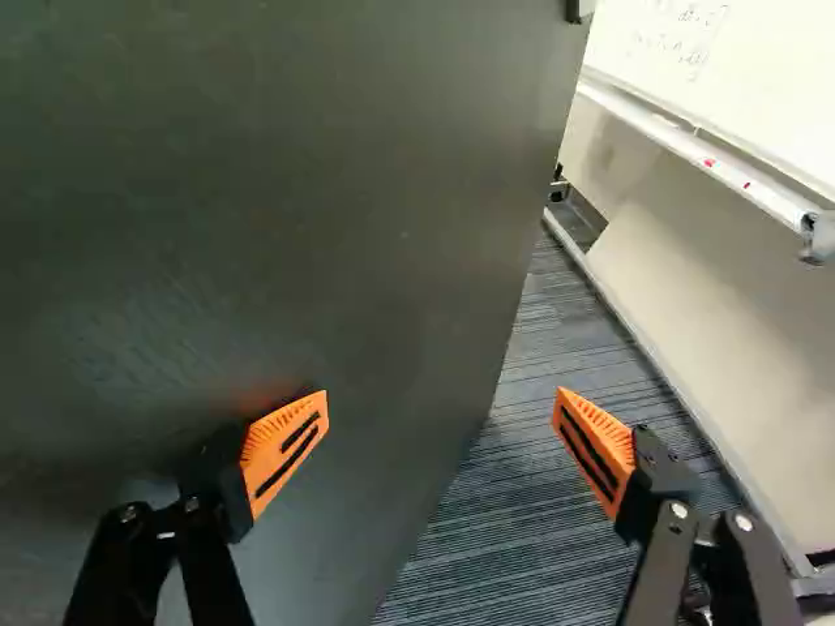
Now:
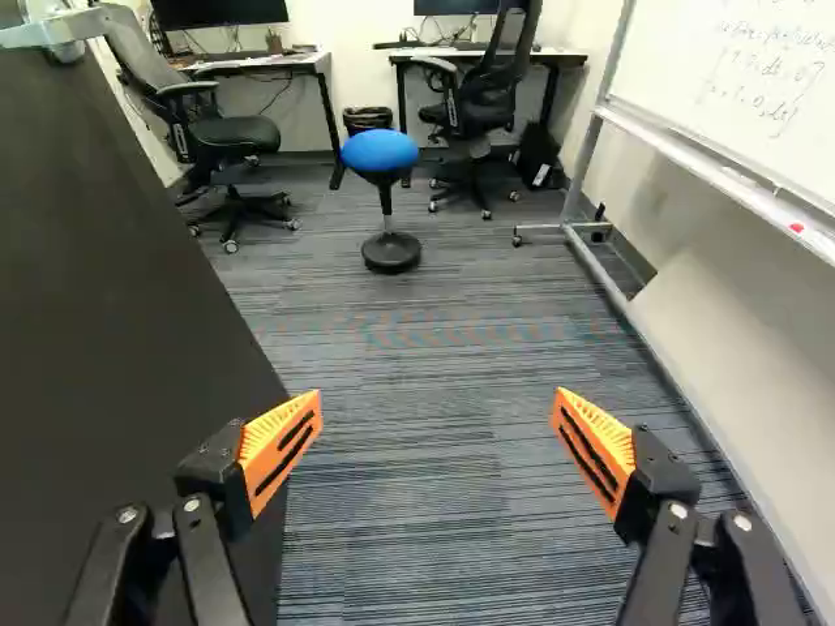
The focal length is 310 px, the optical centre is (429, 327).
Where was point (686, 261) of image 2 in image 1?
[631, 210]
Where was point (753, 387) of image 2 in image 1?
[690, 317]
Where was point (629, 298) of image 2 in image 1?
[585, 251]
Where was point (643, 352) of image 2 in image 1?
[598, 299]
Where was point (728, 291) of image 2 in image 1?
[666, 233]
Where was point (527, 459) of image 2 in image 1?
[496, 402]
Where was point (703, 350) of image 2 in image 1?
[648, 290]
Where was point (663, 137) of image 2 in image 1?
[601, 91]
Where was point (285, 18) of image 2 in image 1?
out of view
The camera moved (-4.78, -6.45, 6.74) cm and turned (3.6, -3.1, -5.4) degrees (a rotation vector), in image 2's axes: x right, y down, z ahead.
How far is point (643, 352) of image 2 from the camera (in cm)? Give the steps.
Same point in image 1: (598, 299)
Lens distortion: small
Corrected for the turn = (598, 299) rotated by (-3.6, 3.1, 5.4) degrees = (621, 335)
Shift in x = 621 - 643 = -22 px
Pixels from centre = 621 - 429 = 192 px
Depth = (focal length * move right - pixels from centre * move ahead) / shift = (310 * (-4.78) - 192 * 6.74) / (-22) = (-1481.8 - 1294.08) / (-22) = -2775.88 / (-22) = 126.2 cm
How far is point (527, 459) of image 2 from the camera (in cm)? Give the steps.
Same point in image 1: (496, 402)
Lens distortion: small
Corrected for the turn = (496, 402) rotated by (-3.6, 3.1, 5.4) degrees = (507, 431)
Shift in y = 431 - 459 = -28 px
Pixels from centre = 431 - 327 = 104 px
Depth = (focal length * move down - pixels from centre * move ahead) / shift = (310 * (-6.45) - 104 * 6.74) / (-28) = (-1999.5 - 700.96) / (-28) = -2700.46 / (-28) = 96.4 cm
